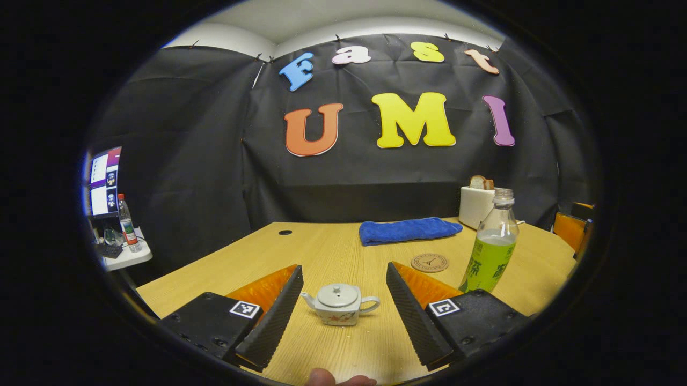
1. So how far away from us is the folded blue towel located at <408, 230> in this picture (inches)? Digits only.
19.3
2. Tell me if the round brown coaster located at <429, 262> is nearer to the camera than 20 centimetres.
no
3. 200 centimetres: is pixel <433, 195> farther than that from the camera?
no
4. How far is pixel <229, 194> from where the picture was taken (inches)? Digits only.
30.2
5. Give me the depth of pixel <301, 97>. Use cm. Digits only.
78.9
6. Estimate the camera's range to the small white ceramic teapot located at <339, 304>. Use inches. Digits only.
6.2
